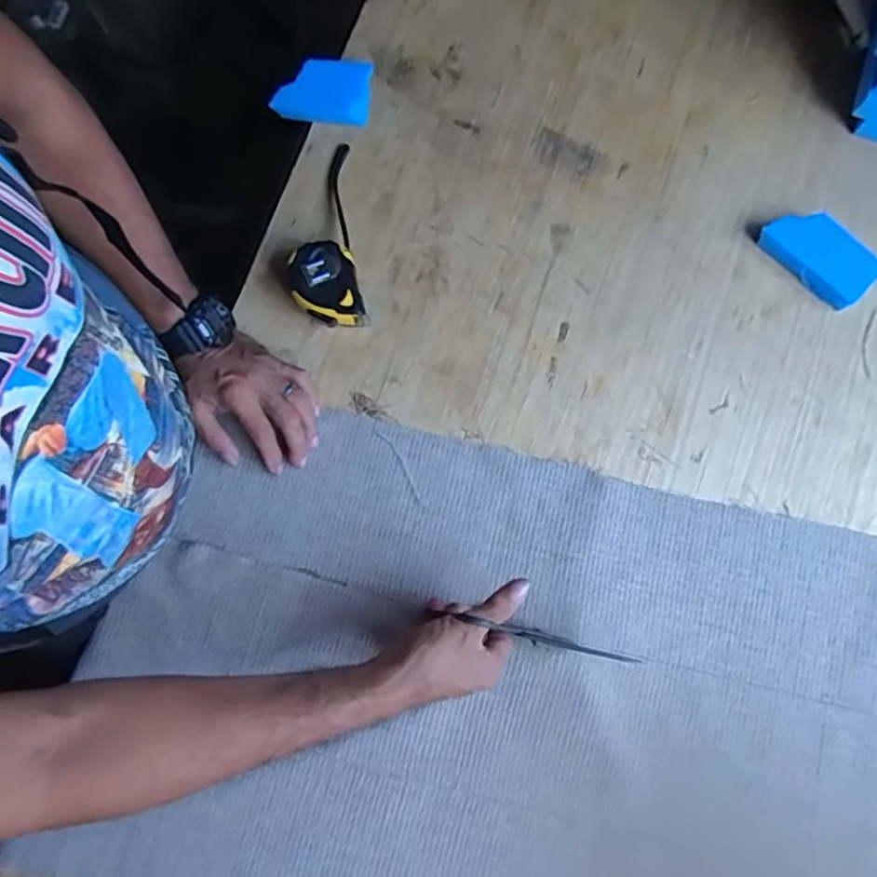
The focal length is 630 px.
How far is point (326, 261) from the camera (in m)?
0.620
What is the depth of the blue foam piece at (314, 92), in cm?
66.9
